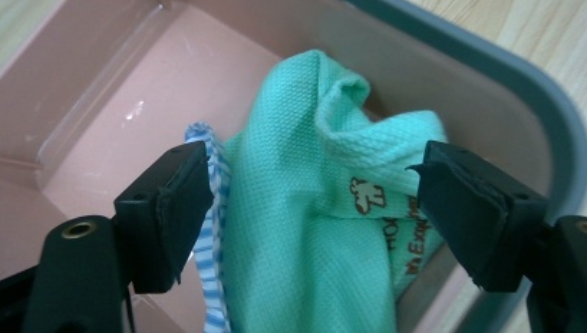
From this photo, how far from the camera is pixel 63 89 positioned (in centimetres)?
21.6

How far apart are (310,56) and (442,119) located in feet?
0.244

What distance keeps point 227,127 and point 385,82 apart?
0.106 m

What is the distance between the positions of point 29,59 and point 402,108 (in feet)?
0.741

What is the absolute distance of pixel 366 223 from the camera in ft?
0.558

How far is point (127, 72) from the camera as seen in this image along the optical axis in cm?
23.0

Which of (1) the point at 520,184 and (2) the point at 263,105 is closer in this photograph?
(1) the point at 520,184

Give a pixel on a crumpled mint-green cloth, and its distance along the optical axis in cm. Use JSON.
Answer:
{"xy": [304, 230], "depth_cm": 16.4}

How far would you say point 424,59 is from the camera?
12.8 centimetres

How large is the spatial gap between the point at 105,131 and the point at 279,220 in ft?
0.507

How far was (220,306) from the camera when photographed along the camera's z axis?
0.491ft

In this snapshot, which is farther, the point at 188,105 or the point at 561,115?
the point at 188,105

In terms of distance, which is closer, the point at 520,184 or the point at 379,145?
the point at 520,184

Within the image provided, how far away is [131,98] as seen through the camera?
0.226 metres

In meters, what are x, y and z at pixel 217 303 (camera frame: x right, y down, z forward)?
(-0.037, 0.067, 0.151)

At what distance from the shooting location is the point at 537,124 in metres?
0.110

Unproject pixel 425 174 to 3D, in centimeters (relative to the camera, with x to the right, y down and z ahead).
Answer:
(4.3, 0.3, 10.1)

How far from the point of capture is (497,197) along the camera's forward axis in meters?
0.073

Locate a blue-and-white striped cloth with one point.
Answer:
(217,230)
